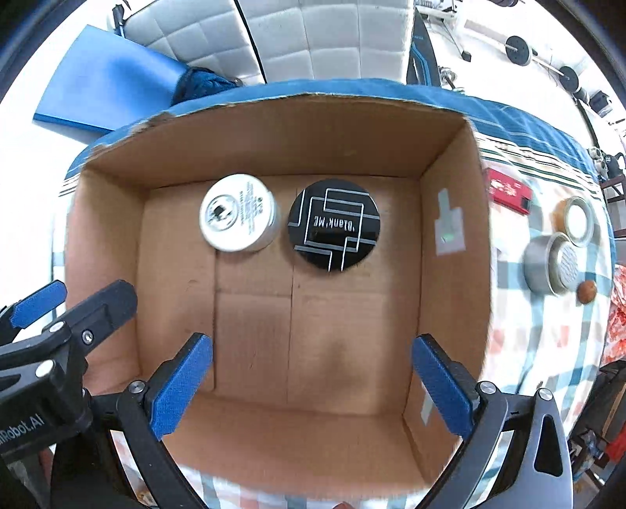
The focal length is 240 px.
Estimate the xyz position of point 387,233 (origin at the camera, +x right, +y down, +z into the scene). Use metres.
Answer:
(0.070, -0.030, 0.210)

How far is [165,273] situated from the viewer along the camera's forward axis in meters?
0.24

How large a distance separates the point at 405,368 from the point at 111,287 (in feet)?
0.77

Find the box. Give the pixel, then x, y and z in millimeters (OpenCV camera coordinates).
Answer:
(454, 219), at (99, -32, 143)

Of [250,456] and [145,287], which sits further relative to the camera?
[145,287]

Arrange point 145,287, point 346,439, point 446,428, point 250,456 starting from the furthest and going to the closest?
point 145,287, point 346,439, point 250,456, point 446,428

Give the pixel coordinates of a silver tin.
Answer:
(550, 264)

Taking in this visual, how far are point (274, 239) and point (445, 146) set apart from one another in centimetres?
17.0

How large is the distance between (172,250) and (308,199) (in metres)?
0.16

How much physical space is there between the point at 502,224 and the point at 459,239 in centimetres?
12.5

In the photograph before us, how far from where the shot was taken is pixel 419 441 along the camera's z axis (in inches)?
5.69

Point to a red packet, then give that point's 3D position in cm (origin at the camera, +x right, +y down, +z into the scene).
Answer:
(509, 190), at (22.0, -8.4, 18.9)

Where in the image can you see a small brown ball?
[587, 292]

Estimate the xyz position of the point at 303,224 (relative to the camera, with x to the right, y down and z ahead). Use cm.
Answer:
(-0.5, -3.3, 19.1)

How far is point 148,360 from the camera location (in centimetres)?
23.7

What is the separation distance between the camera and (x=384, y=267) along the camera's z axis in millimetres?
211

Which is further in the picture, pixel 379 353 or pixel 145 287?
pixel 145 287

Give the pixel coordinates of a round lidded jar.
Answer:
(577,219)

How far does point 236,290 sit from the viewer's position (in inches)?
9.01

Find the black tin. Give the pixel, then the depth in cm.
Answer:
[333, 224], 18.7 cm

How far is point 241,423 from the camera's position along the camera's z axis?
186mm

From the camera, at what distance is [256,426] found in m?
0.18

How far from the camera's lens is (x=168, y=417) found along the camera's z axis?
61mm
